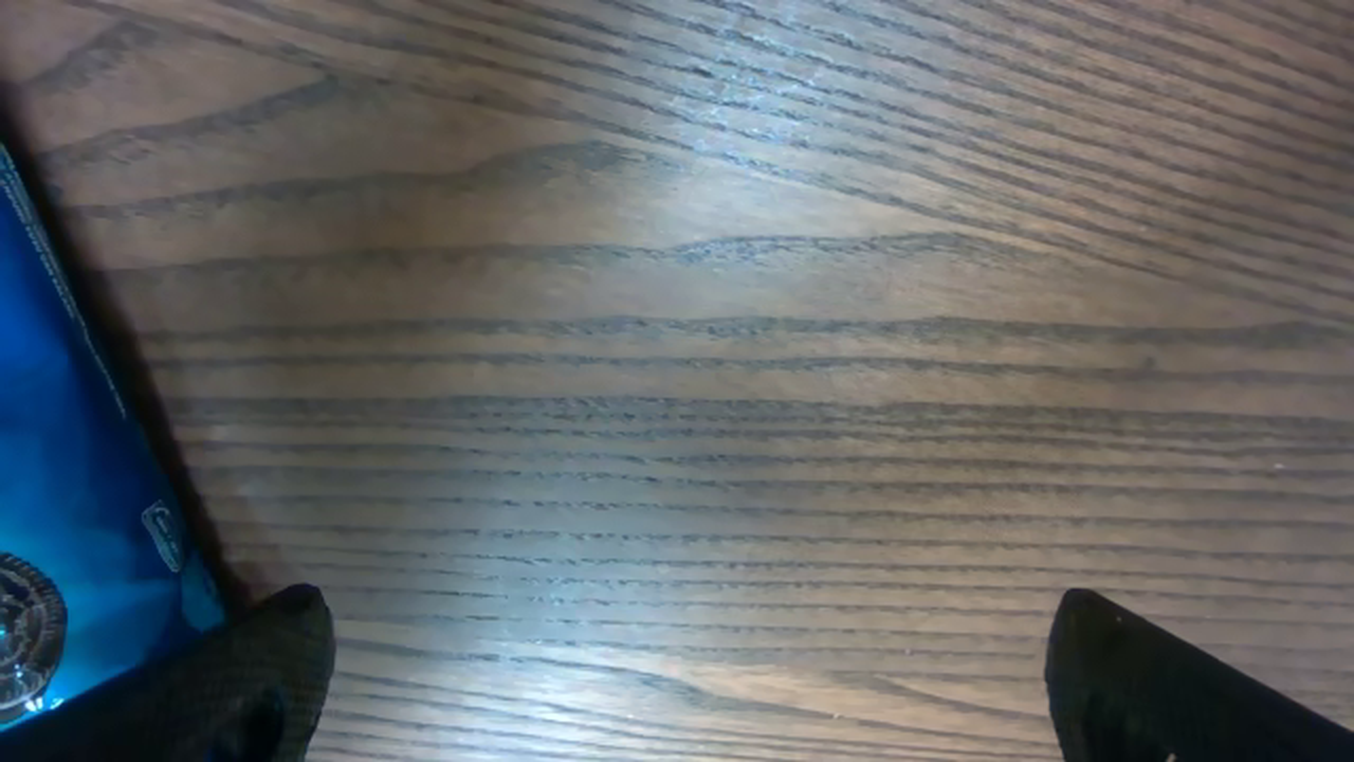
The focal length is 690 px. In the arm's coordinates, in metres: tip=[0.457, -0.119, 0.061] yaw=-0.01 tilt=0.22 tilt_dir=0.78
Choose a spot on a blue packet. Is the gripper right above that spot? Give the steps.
Blue packet: at (62, 424)
Going straight down, the gripper lands at: (632, 443)
Offset right in the image ≈ -0.102 m
Offset up in the image ≈ 0.016 m
Image right, in the arm's axes = (cos(yaw), sin(yaw)) = (cos(-0.01), sin(-0.01)) = (1.000, -0.010)
Image up, in the arm's axes = (-sin(yaw), cos(yaw)) = (0.010, 1.000)
Move = offset right · image right + offset up · image up = -0.102 · (1.000, -0.010) + 0.016 · (0.010, 1.000) = (-0.102, 0.017) m
New position = tip + move = (0.457, -0.119) + (-0.102, 0.017) = (0.355, -0.102) m
Distance to move = √((-0.102)² + 0.017²) = 0.103 m
Lined up (within 0.02 m)? 0.103 ≥ 0.02, so no
